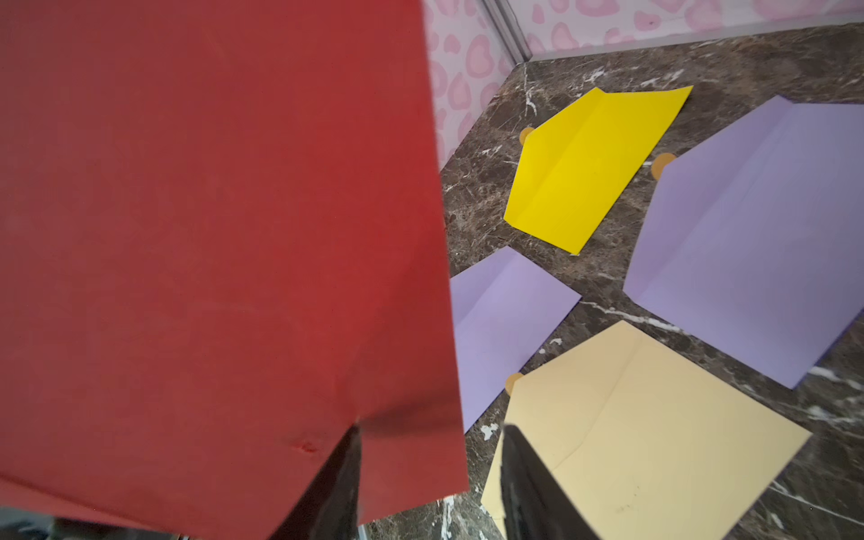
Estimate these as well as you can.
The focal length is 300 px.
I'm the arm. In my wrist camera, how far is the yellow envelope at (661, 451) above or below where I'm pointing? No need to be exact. 0.14 m down.
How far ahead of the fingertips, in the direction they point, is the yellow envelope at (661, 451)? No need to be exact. Around 0.09 m.
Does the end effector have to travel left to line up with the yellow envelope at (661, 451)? No.
